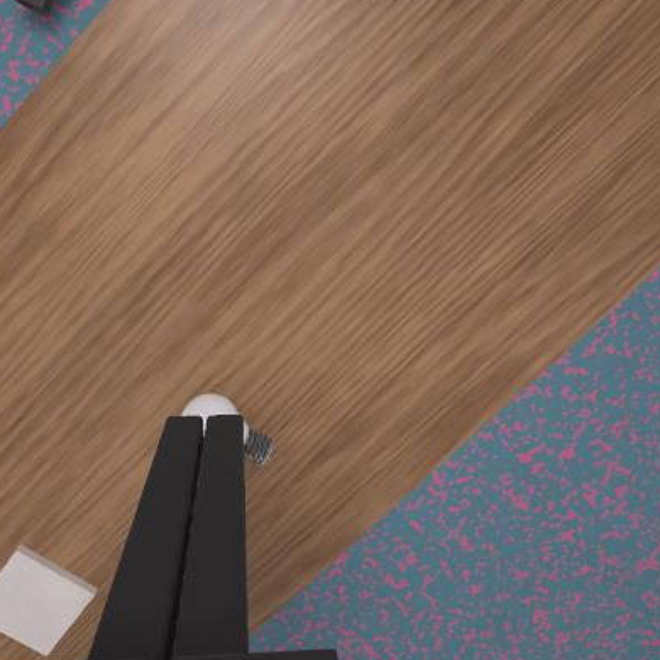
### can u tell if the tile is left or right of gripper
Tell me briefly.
Looks like left.

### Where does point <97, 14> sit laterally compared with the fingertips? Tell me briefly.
Maybe 4.7 cm to the left.

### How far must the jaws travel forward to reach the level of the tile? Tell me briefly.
7.9 cm ahead.

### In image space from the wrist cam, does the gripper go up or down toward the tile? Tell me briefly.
Down, as the camera sees it.

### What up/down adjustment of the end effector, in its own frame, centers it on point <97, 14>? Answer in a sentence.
Point <97, 14> is 14.6 cm up.

